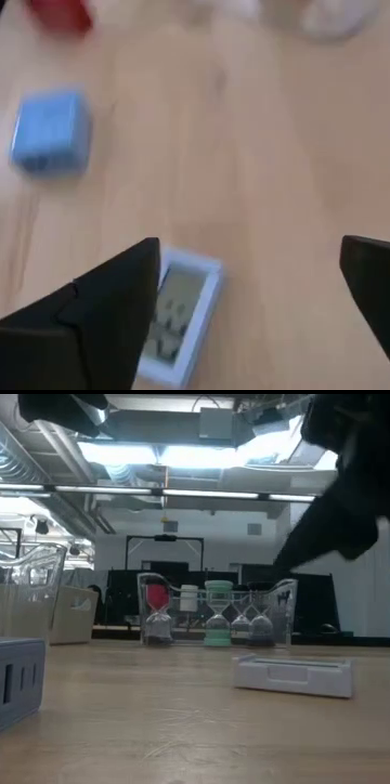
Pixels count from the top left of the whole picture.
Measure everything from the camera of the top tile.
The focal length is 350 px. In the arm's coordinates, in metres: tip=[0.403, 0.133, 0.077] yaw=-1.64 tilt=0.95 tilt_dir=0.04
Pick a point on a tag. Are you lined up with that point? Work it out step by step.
Tag: pixel (172, 315)
Going straight down, the gripper lands at: (270, 322)
Error right in the image ≈ -0.048 m
Error up in the image ≈ 0.002 m
Image right, in the arm's axes = (cos(yaw), sin(yaw)) = (cos(-1.64), sin(-1.64)) = (-0.069, -0.998)
Image up, in the arm's axes = (-sin(yaw), cos(yaw)) = (0.998, -0.069)
Move = error right × image right + error up × image up = -0.048 × (-0.069, -0.998) + 0.002 × (0.998, -0.069) = (0.005, 0.048) m
Goal = tip + move = (0.403, 0.133) + (0.005, 0.048) = (0.408, 0.181) m
Length of the move = √(0.005² + 0.048²) = 0.048 m
Lined up (within 0.02 m)? 0.048 ≥ 0.02, so no
